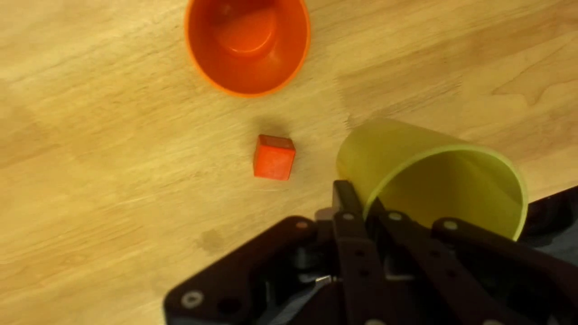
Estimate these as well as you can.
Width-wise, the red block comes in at 4.0 centimetres.
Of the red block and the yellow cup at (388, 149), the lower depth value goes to the yellow cup.
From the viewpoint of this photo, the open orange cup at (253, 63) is 28.4 centimetres away.
